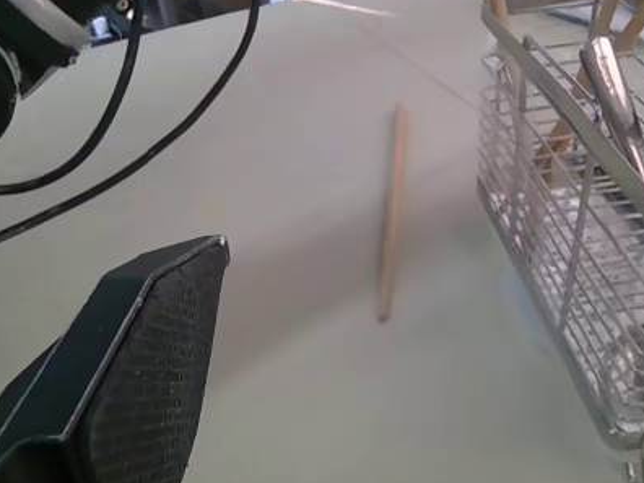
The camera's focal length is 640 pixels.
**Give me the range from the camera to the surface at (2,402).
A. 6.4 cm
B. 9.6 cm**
A

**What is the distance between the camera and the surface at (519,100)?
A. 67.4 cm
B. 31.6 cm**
B

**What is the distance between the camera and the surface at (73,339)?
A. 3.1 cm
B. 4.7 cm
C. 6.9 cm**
C

